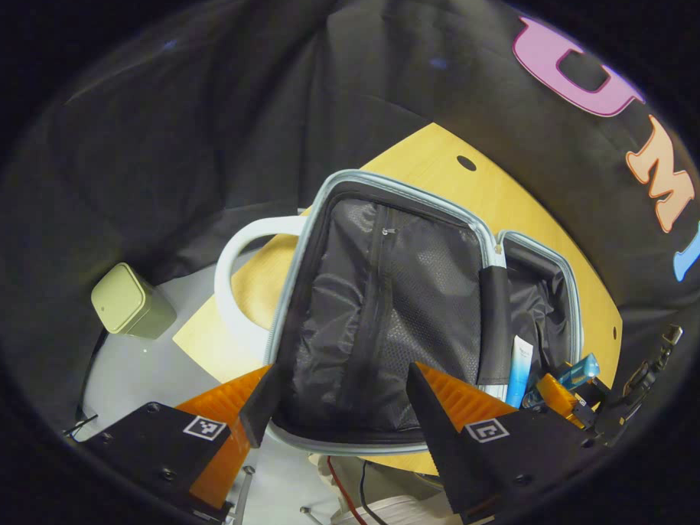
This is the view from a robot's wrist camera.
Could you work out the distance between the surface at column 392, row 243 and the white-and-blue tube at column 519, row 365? 0.278 metres
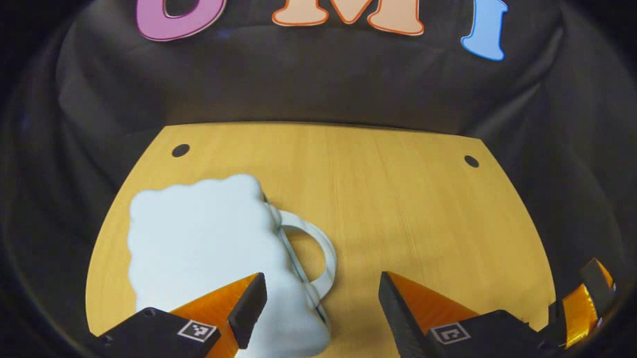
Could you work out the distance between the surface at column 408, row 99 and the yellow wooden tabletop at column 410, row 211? 0.364 metres
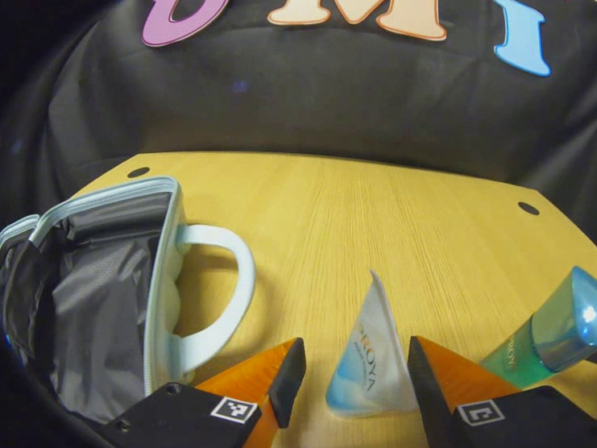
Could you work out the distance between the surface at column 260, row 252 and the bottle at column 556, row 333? 0.262 metres
